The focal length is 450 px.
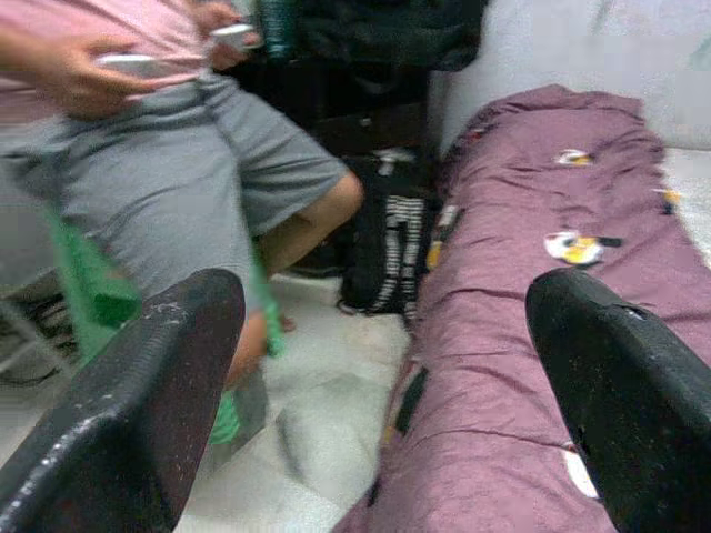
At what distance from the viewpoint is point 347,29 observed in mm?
977

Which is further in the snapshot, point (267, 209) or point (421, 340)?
point (267, 209)

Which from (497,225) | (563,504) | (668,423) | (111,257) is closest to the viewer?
(668,423)

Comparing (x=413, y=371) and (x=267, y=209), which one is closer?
(x=413, y=371)

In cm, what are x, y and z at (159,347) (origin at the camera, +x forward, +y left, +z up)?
(6.5, 2.9, -1.1)

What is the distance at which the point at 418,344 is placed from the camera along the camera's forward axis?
733mm

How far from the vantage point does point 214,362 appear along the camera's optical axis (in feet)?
0.281

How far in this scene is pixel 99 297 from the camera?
902 millimetres

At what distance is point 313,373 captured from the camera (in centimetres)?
113.0

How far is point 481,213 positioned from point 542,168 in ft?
0.839

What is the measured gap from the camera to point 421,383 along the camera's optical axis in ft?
1.985

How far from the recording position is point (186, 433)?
72mm

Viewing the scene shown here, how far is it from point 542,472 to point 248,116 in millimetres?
700

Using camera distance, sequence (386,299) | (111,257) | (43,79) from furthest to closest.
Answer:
1. (386,299)
2. (111,257)
3. (43,79)

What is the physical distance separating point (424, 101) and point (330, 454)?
81.9 cm

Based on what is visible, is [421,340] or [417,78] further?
[417,78]

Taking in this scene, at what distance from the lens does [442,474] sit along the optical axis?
0.440m

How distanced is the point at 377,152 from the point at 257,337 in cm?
67.8

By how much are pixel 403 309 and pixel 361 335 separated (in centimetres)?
13.7

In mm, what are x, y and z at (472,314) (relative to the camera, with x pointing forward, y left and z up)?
(626, -157, -65)

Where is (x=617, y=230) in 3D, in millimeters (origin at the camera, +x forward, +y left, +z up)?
(805, -461, 68)

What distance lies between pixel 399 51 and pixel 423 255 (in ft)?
1.594

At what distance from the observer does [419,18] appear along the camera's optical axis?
93.4 cm
